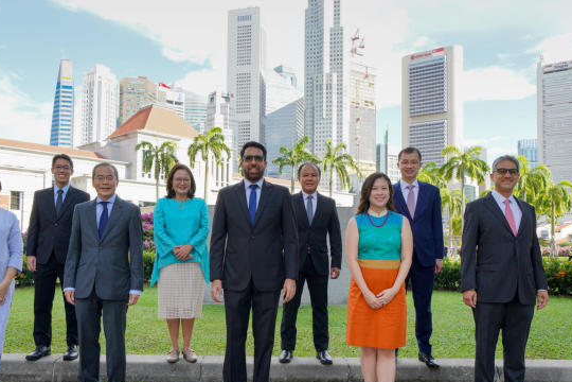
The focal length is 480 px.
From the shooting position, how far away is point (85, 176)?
49.7 m

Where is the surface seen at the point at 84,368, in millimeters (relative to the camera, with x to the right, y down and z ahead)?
(-1790, 1569, 4018)

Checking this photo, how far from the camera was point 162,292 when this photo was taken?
4977mm

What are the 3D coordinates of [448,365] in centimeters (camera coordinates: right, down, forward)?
(165, 179, 490)

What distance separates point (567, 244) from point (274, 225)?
8920 centimetres

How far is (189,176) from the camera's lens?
5134 millimetres

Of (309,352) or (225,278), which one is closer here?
(225,278)

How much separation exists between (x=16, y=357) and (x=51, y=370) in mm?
467

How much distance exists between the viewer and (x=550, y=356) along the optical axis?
5.69 metres

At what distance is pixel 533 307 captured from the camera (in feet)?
14.0

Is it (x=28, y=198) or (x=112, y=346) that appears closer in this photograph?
(x=112, y=346)

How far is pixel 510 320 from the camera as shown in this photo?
14.1ft

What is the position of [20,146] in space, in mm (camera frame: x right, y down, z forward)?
(-27507, -4495, 47900)

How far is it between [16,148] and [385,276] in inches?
2047

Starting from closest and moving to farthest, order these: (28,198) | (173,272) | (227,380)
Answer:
(227,380)
(173,272)
(28,198)

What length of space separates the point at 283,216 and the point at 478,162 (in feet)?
144

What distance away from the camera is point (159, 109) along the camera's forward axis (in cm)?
6694

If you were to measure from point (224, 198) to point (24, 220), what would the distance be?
46.7m

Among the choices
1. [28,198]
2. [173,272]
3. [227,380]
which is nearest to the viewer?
[227,380]

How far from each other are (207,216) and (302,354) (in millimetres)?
1952

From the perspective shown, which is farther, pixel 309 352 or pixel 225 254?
pixel 309 352

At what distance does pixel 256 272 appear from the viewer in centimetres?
402

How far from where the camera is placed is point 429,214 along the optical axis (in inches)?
210
